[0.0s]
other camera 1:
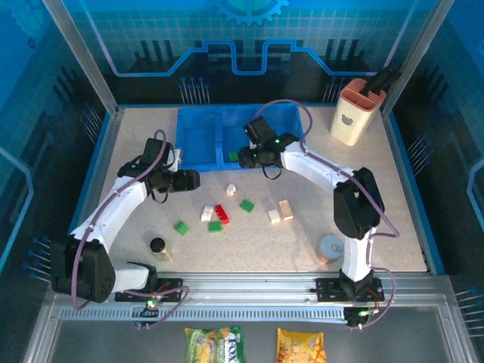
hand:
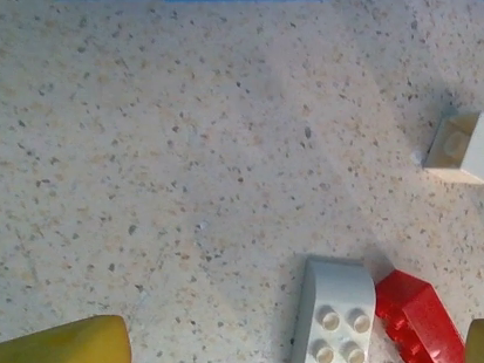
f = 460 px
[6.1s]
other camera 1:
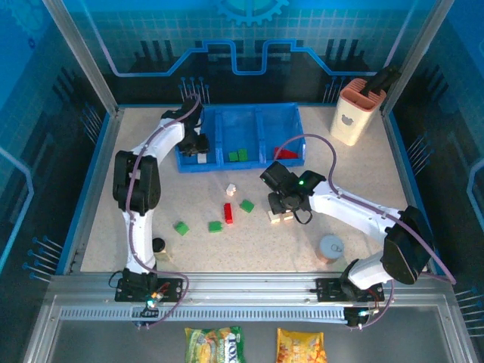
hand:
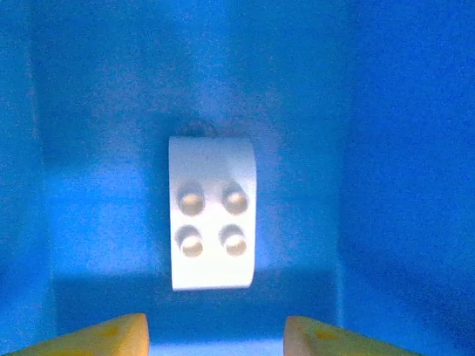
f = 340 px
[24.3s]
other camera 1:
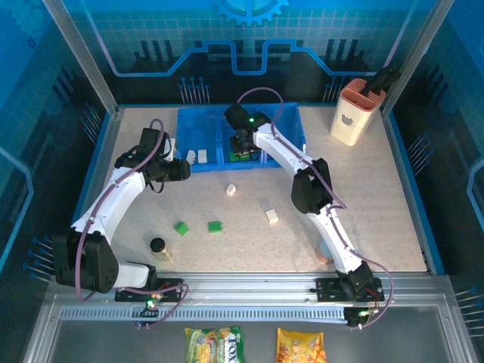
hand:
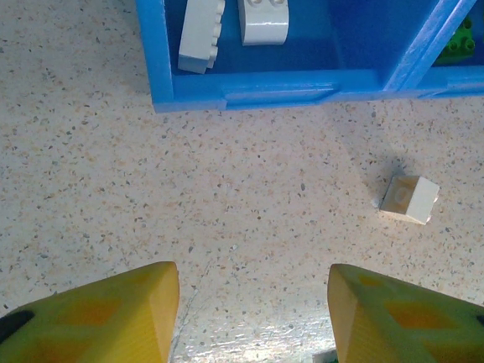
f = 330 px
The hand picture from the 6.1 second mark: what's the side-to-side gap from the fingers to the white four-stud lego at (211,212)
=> 0.002 metres to the left
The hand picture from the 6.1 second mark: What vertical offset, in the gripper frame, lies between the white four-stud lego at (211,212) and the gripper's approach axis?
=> 0.016 metres up
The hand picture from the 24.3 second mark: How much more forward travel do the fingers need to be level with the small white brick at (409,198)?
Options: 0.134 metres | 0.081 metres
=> 0.134 metres
